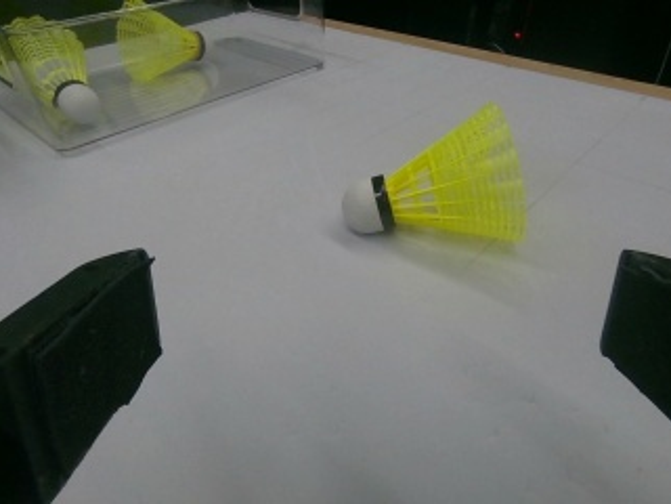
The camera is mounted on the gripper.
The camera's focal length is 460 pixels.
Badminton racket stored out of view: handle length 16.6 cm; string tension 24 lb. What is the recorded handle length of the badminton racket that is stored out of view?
16.6 cm

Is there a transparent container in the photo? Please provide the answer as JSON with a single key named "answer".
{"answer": "yes"}

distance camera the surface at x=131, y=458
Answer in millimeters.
142 mm

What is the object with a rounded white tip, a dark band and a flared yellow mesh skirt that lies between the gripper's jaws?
A badminton shuttlecock

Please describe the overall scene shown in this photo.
A yellow shuttlecock with a white tip lies on a white surface, with the two dark jaws of a gripper visible at the left and right edges. In the upper left, a clear container holds more yellow shuttlecocks. The background beyond the edge of the surface is dark, with a small red light visible.

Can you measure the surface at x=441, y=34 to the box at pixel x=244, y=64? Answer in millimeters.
1195 mm

